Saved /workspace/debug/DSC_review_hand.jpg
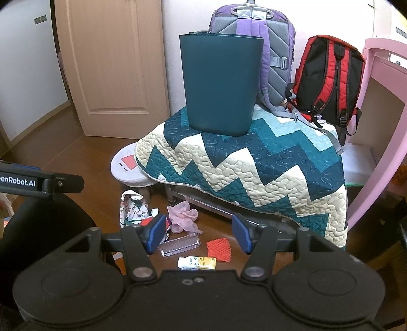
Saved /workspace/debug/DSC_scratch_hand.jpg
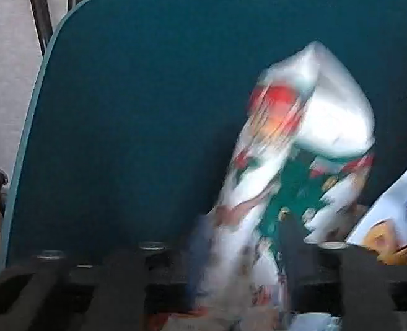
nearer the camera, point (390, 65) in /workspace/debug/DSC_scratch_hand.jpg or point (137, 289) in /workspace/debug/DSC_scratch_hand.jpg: point (137, 289) in /workspace/debug/DSC_scratch_hand.jpg
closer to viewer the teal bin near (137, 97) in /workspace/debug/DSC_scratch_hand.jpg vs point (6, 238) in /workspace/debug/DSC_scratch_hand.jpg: point (6, 238) in /workspace/debug/DSC_scratch_hand.jpg
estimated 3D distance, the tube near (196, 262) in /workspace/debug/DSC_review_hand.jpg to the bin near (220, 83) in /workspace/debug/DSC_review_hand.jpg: 55.9 centimeters
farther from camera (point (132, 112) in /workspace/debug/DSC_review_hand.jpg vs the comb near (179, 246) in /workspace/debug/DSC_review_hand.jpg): point (132, 112) in /workspace/debug/DSC_review_hand.jpg
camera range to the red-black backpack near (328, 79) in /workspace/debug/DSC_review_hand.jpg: 52.0 centimeters
